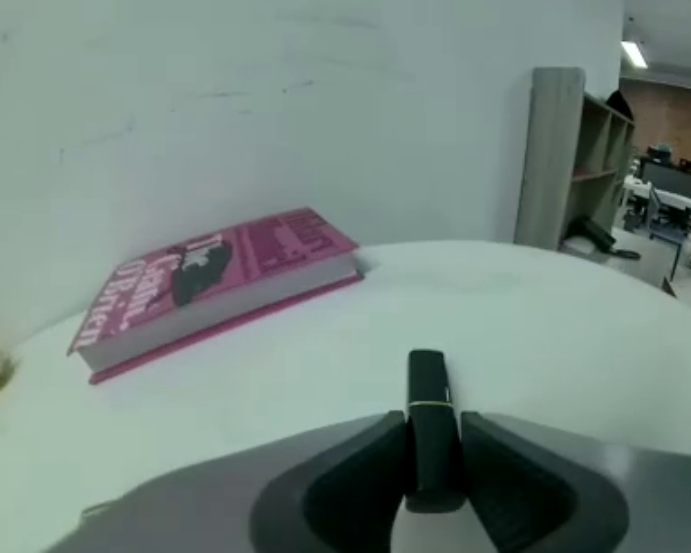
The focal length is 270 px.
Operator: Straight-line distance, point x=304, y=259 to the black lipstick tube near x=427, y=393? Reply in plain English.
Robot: roughly 14.3 centimetres
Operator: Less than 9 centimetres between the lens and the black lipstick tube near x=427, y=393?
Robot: no
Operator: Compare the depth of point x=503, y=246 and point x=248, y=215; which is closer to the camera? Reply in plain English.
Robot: Should be point x=503, y=246.
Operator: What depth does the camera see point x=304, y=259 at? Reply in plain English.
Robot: It's about 22.2 centimetres away.
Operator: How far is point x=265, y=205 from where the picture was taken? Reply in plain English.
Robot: Roughly 35.4 centimetres from the viewpoint.
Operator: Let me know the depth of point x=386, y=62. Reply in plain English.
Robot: About 33.9 centimetres from the camera.
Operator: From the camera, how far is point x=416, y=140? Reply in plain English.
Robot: It's roughly 41.6 centimetres from the lens.
